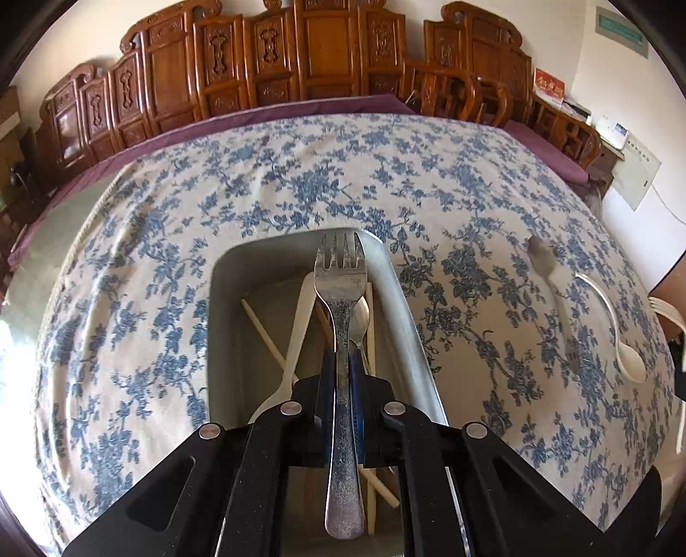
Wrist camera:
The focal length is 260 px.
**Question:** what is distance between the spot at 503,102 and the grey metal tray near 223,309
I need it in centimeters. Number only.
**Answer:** 90.3

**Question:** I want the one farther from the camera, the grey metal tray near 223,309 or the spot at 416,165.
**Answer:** spot at 416,165

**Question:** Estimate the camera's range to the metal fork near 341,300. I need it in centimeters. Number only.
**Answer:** 13.5

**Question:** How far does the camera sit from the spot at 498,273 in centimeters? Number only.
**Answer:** 24.1

